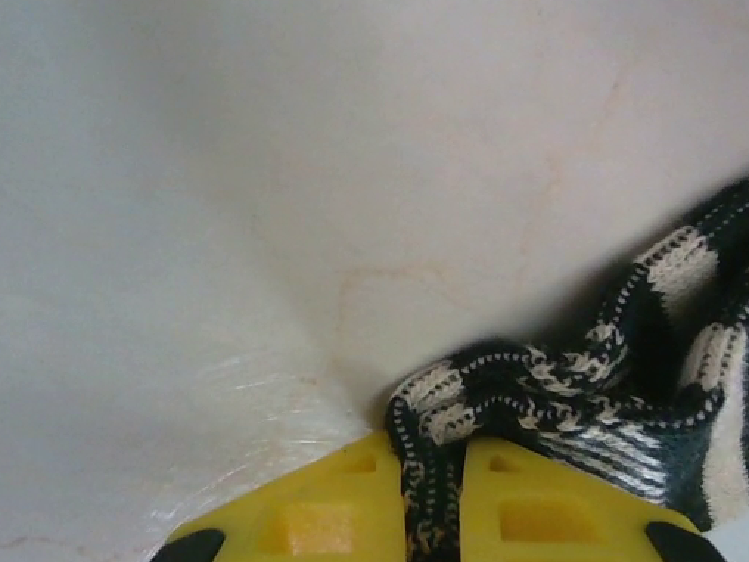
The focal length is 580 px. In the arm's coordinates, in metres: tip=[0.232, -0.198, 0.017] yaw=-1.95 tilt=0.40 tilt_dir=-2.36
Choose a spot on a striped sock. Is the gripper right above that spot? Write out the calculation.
Striped sock: at (746, 338)
Where the gripper would land: (424, 445)
Error right in the picture ≈ 0.051 m
Error up in the picture ≈ 0.016 m
Picture right, in the arm's axes = (cos(yaw), sin(yaw)) = (cos(-1.95), sin(-1.95)) = (-0.370, -0.929)
Picture up, in the arm's axes = (-sin(yaw), cos(yaw)) = (0.929, -0.370)
Move = error right × picture right + error up × picture up = 0.051 × (-0.370, -0.929) + 0.016 × (0.929, -0.370) = (-0.004, -0.053) m
New position = tip + move = (0.232, -0.198) + (-0.004, -0.053) = (0.228, -0.251) m
Distance to move = √((-0.004)² + (-0.053)²) = 0.053 m
Lined up (within 0.02 m)? 0.053 ≥ 0.02, so no
